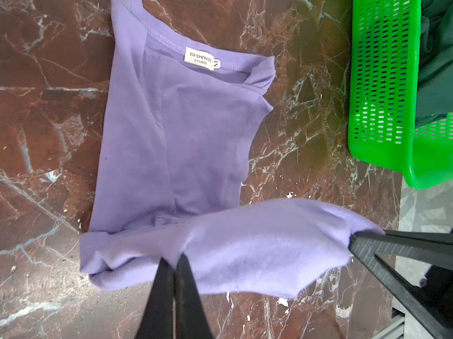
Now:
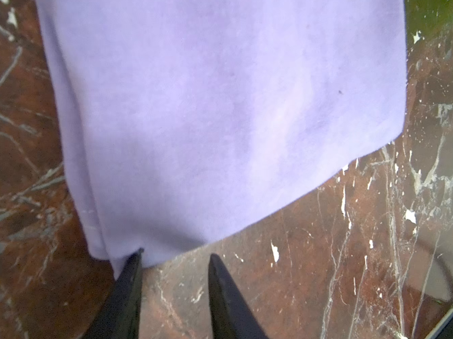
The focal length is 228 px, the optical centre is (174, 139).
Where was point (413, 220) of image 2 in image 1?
[286, 304]
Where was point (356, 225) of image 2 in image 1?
[237, 306]
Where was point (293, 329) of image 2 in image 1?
out of view
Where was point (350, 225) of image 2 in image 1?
[233, 306]
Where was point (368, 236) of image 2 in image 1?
[246, 313]
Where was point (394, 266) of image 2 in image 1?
[267, 333]
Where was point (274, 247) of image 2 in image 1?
hidden
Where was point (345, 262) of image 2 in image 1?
[227, 328]
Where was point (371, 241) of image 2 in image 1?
[248, 316]
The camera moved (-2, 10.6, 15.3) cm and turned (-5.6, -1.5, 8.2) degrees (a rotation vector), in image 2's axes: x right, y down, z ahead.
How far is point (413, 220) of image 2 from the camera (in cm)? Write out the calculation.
Match in image 1: (286, 304)
Lens distortion: small, but non-square pixels can throw off triangulation
Depth by eye ≈ 22.7 cm
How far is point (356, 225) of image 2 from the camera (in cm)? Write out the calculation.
Match in image 1: (237, 306)
Lens distortion: small, but non-square pixels can throw off triangulation
Depth by eye ≈ 18.1 cm
